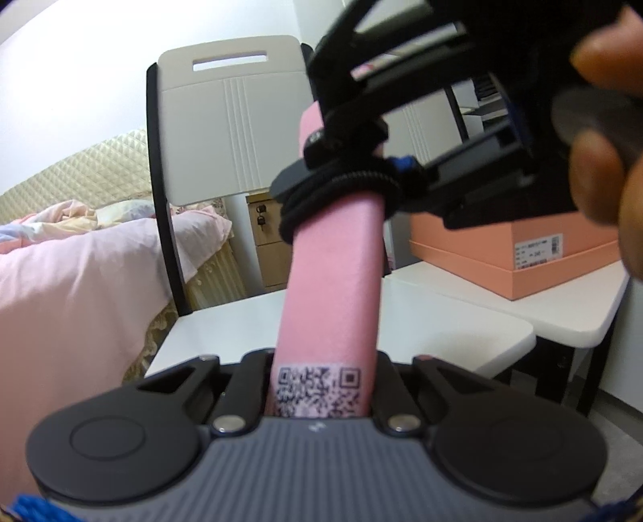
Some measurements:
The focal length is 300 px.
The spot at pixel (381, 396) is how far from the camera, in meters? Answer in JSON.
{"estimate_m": 0.072}
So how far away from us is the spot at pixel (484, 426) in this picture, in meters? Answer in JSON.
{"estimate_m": 0.052}
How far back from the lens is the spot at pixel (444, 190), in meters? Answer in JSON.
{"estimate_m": 0.111}
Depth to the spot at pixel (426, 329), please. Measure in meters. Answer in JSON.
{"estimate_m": 0.271}
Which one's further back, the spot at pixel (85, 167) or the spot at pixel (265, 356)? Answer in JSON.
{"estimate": "spot at pixel (85, 167)"}
